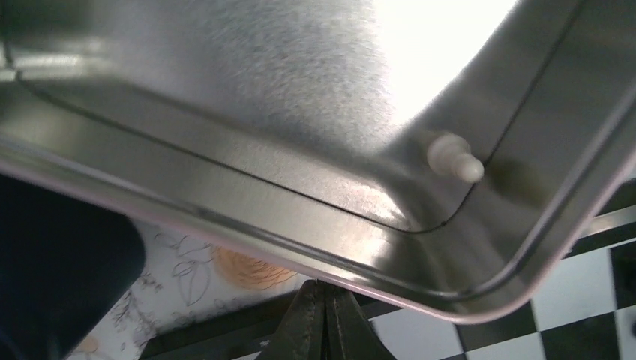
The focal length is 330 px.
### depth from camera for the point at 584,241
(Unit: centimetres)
12.6 centimetres

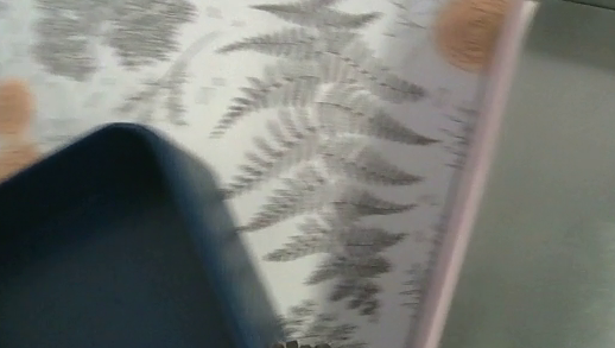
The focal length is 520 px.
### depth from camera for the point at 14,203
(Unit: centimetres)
21.3 centimetres

